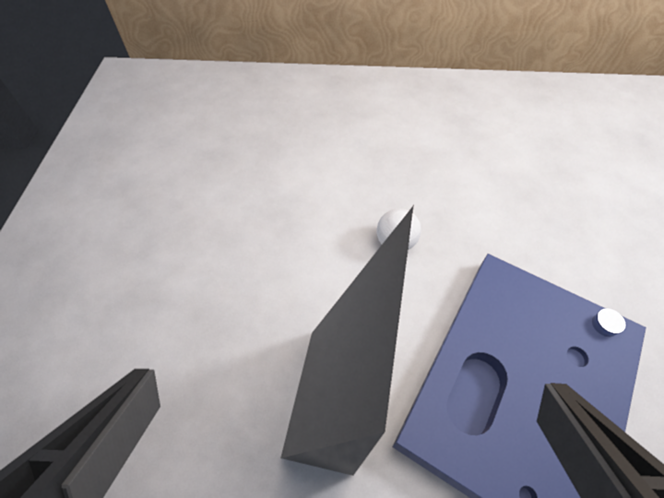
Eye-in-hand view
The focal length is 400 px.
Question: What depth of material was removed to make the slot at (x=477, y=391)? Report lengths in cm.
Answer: 1.7 cm

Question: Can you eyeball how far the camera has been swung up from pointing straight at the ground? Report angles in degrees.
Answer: 33°

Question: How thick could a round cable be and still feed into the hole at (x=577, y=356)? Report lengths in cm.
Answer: 1.6 cm

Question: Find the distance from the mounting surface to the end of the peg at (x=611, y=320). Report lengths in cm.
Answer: 0.9 cm

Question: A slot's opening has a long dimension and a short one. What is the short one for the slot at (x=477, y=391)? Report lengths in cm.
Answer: 3.3 cm

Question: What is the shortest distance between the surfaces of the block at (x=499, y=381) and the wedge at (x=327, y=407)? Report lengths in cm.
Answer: 2.4 cm

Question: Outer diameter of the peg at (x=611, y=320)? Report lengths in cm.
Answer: 1.9 cm

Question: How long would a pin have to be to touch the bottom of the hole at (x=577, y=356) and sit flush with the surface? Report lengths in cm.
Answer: 0.6 cm

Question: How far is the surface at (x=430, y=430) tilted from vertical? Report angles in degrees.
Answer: 90°

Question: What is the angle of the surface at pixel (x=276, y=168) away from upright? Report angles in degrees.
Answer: 90°

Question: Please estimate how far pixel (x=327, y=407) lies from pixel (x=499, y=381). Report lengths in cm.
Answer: 16.9 cm

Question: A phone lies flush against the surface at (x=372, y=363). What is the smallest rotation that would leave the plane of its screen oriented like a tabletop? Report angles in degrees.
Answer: 74°

